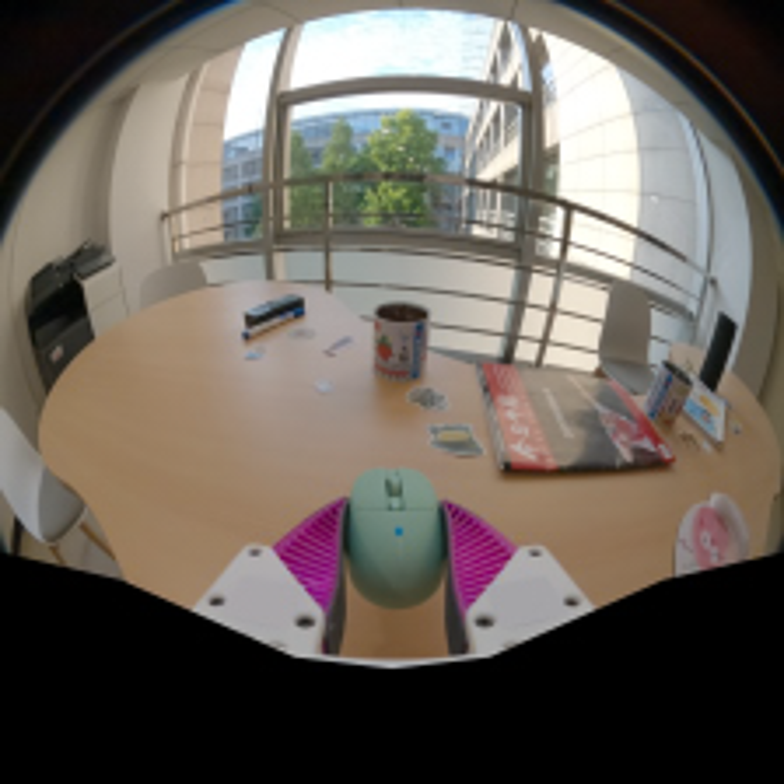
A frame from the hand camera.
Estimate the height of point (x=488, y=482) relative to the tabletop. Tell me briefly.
Its height is 0mm.
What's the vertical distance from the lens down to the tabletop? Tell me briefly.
The camera is at 222mm.
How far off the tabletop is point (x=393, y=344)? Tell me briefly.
Its height is 51mm.
